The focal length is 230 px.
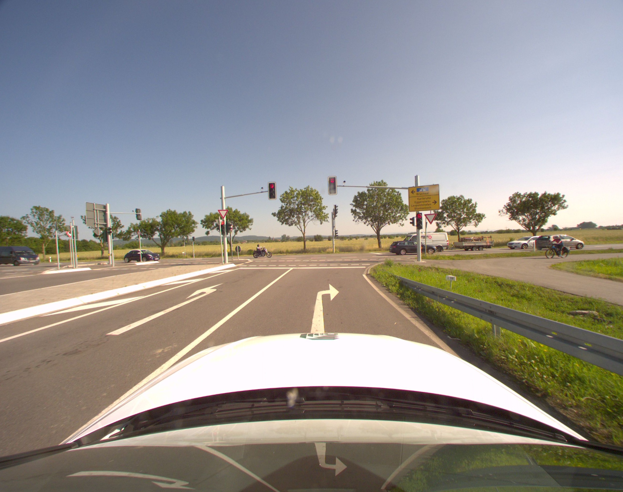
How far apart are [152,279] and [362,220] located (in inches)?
1672

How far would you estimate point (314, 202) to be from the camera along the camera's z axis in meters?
42.4

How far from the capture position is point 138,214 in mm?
27629

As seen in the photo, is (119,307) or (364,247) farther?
(364,247)

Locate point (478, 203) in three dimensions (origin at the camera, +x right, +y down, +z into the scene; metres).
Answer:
(29.74, -7.47, 42.65)

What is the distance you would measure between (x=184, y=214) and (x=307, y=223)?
84.6 feet

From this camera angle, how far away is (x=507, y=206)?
43676 mm

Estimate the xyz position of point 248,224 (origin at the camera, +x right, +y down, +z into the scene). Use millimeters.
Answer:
(-13437, -3889, 46272)

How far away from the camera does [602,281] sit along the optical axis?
925 cm

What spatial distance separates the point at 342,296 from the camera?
6.59m

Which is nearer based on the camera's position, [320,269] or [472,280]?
[472,280]

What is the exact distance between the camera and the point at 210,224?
4268cm

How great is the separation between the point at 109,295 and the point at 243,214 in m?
39.9

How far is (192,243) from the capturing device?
37.2 meters

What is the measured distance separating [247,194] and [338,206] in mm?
13528

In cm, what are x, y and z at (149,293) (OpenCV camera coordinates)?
(-517, 150, 723)

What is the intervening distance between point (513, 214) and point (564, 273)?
137 feet

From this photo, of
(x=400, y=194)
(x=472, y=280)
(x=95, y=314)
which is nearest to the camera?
(x=95, y=314)

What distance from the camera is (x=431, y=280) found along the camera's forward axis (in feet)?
28.6

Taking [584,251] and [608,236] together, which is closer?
[584,251]

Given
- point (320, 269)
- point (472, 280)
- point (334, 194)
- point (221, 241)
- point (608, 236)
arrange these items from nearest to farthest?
point (472, 280), point (320, 269), point (221, 241), point (334, 194), point (608, 236)

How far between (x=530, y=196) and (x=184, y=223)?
66.0 m

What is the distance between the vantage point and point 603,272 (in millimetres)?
10885
